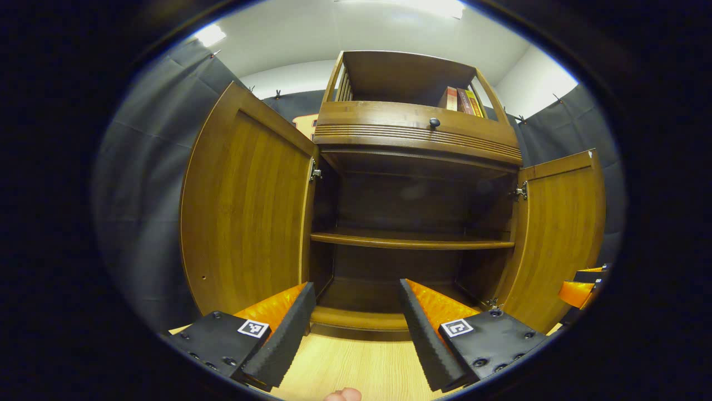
The camera is separated from the spot at x=315, y=165 by 37.7 cm.
The camera sees the spot at x=366, y=285 at a depth of 67.1 cm.
Seen from the camera, the spot at x=367, y=209 lies at a depth of 68.0 cm.
